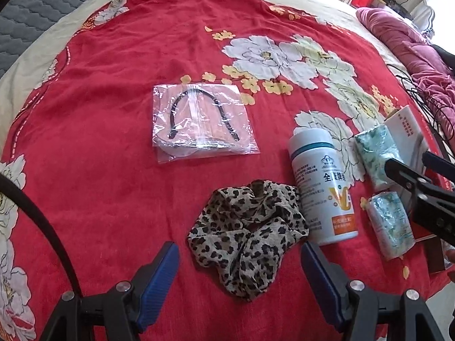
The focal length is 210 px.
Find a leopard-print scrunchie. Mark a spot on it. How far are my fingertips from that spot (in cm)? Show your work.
Where the fingertips would meet: pixel (241, 243), depth ≈ 13.1 cm
Leopard-print scrunchie: pixel (247, 237), depth ≈ 15.7 cm
Forward = object depth − fingertip depth = 15.7 − 13.1 = 2.6 cm
Right of the fingertips ≈ 0.5 cm
Down from the fingertips ≈ 0.2 cm
Total distance = √(forward² + right² + down²) = √(2.6² + 0.5² + 0.2²) = 2.7 cm
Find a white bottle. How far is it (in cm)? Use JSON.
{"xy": [323, 186], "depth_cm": 16.9}
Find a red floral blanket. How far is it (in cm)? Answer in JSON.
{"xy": [109, 88], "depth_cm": 19.1}
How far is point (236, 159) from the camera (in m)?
0.195
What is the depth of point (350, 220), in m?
0.160
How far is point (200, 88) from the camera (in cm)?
20.0
